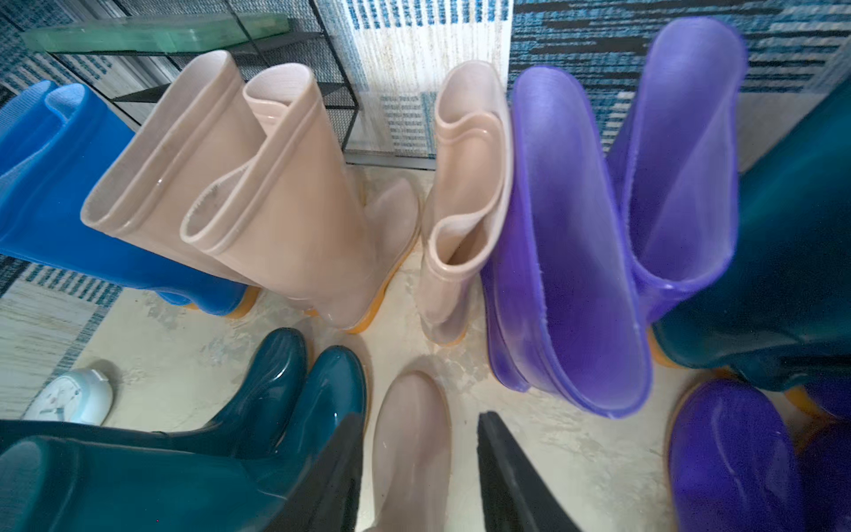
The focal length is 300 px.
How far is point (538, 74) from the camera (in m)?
0.176
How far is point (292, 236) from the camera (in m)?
0.234
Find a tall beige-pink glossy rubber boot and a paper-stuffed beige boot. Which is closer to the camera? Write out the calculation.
Tall beige-pink glossy rubber boot: at (412, 446), depth ≈ 31.3 cm
Paper-stuffed beige boot: at (468, 131), depth ≈ 19.6 cm
Comparison: 19.6 < 31.3
Answer: paper-stuffed beige boot
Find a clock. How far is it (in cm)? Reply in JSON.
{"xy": [75, 400], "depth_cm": 42.0}
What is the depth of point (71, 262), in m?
0.266
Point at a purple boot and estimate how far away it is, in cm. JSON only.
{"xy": [734, 477], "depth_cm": 25.6}
